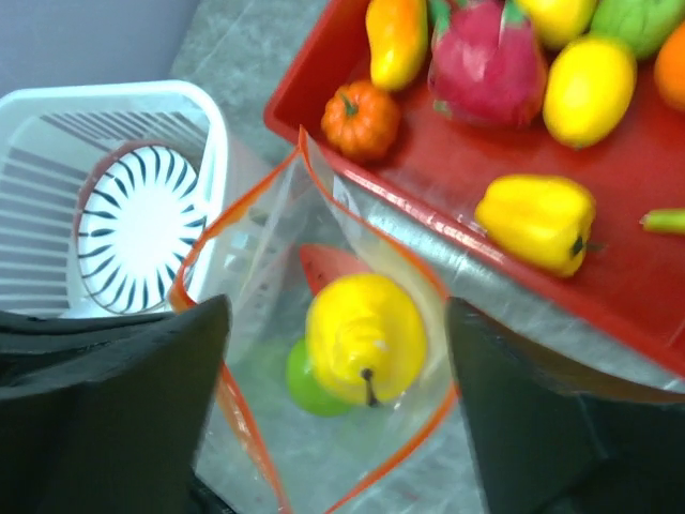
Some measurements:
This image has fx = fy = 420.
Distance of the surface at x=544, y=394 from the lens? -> 2.9 inches
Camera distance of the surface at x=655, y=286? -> 13.4 inches
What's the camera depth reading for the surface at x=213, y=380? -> 5.4 inches
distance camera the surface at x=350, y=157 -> 17.0 inches
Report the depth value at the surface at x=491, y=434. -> 4.1 inches
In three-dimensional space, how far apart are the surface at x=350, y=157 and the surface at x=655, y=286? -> 11.6 inches
